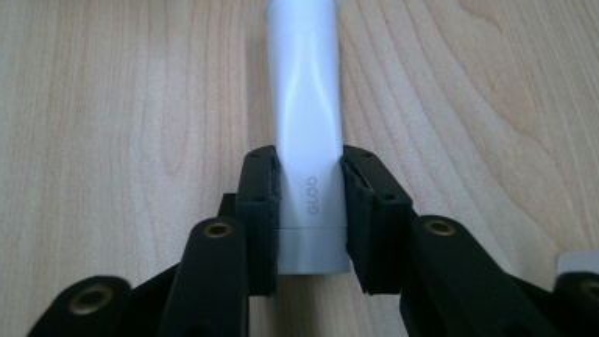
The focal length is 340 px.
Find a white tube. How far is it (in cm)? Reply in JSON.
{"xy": [303, 3], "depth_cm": 9.0}
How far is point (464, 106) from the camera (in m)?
0.126
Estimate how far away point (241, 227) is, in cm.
6.7
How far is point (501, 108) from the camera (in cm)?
12.6
